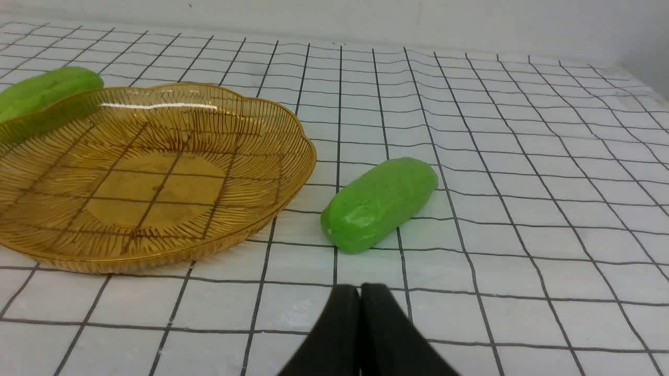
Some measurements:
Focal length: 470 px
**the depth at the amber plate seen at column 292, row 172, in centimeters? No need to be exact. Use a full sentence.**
In camera coordinates, the amber plate seen at column 292, row 172 has a depth of 39 cm.

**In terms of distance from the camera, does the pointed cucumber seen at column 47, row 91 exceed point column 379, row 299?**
Yes

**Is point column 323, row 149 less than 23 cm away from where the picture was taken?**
No

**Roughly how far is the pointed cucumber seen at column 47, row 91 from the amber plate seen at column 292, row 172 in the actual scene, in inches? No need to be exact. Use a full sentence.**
The pointed cucumber seen at column 47, row 91 and the amber plate seen at column 292, row 172 are 9 in apart.

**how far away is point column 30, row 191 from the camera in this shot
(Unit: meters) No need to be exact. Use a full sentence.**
Point column 30, row 191 has a depth from the camera of 0.36 m.

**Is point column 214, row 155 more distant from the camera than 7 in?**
Yes

